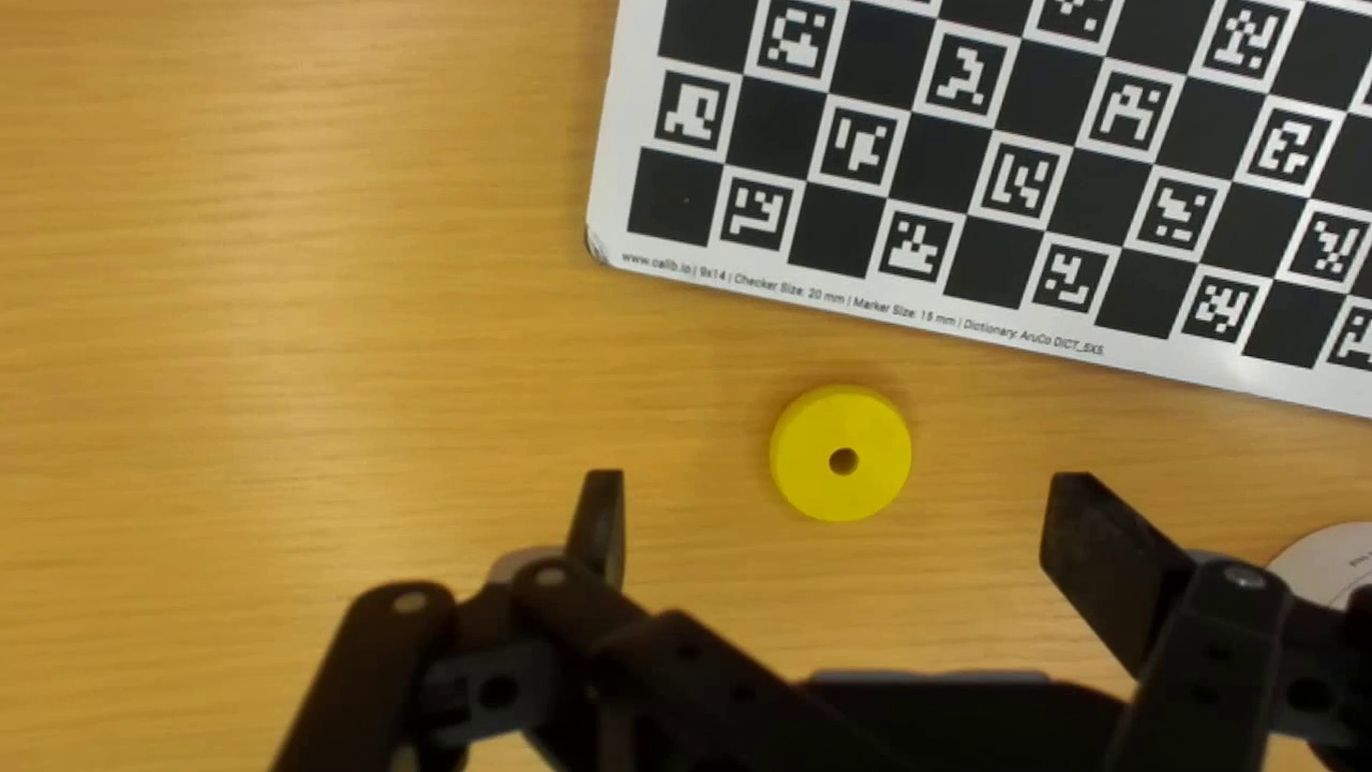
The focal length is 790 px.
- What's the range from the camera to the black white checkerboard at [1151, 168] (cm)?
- 18.4 cm.
